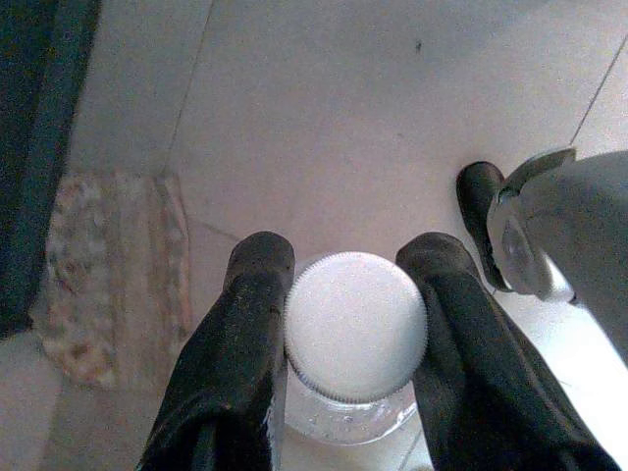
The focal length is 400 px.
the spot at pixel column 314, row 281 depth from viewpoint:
76 millimetres
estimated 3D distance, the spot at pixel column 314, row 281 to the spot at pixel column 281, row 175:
558 millimetres
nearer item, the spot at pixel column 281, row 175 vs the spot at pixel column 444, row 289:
the spot at pixel column 444, row 289
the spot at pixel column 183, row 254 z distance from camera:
658 millimetres
